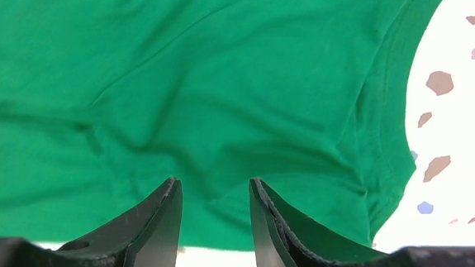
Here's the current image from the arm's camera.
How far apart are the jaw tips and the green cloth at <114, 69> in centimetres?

10.6 centimetres

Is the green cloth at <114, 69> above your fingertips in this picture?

yes

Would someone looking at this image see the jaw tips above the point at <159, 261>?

yes

